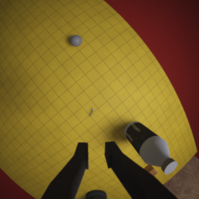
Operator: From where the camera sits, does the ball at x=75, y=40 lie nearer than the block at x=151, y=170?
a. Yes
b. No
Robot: a. Yes
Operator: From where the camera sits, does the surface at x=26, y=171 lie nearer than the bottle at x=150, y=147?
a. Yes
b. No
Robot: b. No
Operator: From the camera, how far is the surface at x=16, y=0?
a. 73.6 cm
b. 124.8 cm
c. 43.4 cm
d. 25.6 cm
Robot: d. 25.6 cm
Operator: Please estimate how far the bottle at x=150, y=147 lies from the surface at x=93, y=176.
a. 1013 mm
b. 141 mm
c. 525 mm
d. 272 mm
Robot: d. 272 mm
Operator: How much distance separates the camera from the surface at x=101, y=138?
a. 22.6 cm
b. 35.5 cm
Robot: b. 35.5 cm
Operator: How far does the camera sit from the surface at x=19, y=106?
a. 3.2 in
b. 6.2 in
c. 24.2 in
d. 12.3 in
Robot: d. 12.3 in
